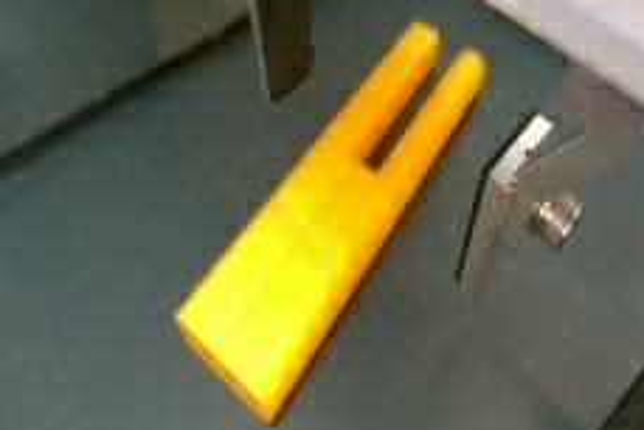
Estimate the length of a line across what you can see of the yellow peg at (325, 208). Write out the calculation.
Physical size ≈ 4.0 cm
Edges: (284, 183), (382, 243)
Size in the image = √((382 − 284)² + (243 − 183)²) = 115 px
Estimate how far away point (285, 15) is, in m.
0.138
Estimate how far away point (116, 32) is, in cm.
19.3
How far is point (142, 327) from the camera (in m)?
0.151
